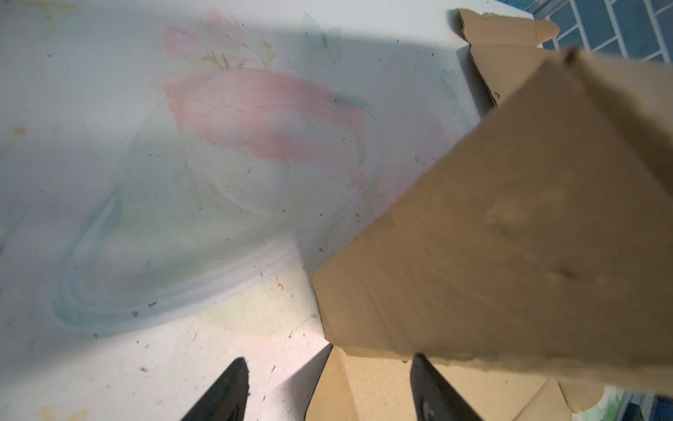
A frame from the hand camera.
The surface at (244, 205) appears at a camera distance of 6.9 inches.
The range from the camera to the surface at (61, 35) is 5.6 inches.
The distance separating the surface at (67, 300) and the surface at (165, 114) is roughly 4.6 inches.
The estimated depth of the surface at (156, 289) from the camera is 5.7 inches.
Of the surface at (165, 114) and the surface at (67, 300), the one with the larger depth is the surface at (165, 114).
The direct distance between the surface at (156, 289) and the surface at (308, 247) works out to 4.1 inches.
